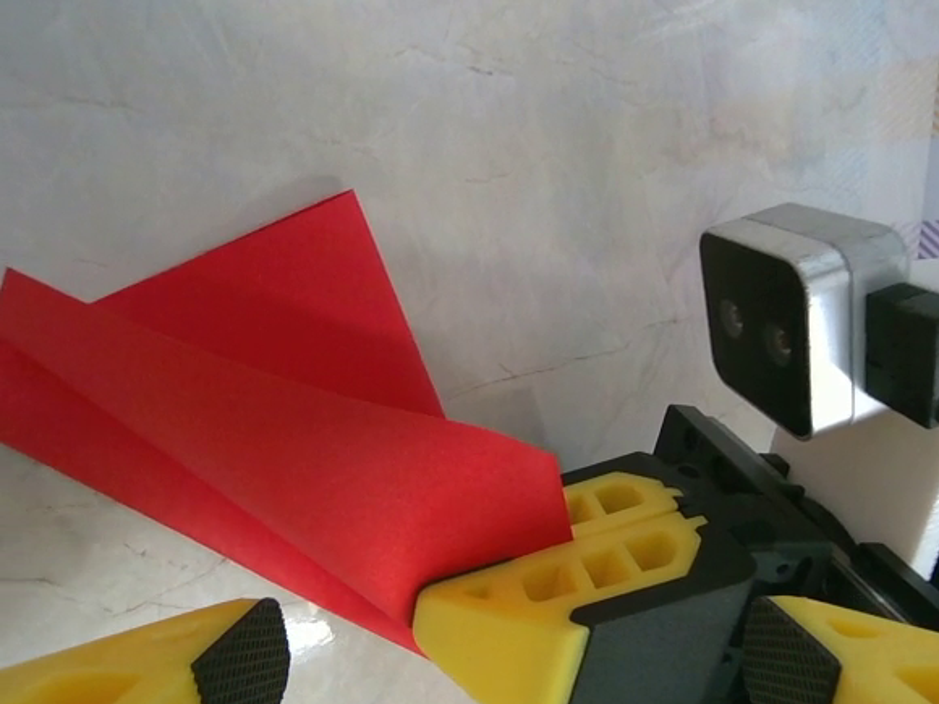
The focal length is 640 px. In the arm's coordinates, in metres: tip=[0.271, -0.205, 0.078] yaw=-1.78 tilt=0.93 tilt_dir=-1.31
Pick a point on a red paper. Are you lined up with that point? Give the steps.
Red paper: at (350, 500)
Where the gripper would land, going straight down: (327, 560)
Offset right in the picture ≈ 0.001 m
Offset up in the picture ≈ 0.013 m
Picture right, in the arm's axes = (cos(yaw), sin(yaw)) = (cos(-1.78), sin(-1.78)) = (-0.208, -0.978)
Picture up, in the arm's axes = (-sin(yaw), cos(yaw)) = (0.978, -0.208)
Move = offset right × picture right + offset up × picture up = 0.001 × (-0.208, -0.978) + 0.013 × (0.978, -0.208) = (0.013, -0.004) m
Target = tip + move = (0.271, -0.205) + (0.013, -0.004) = (0.284, -0.209) m
Length of the move = √(0.013² + (-0.004)²) = 0.014 m
Lined up (within 0.02 m)? 0.014 < 0.02, so yes
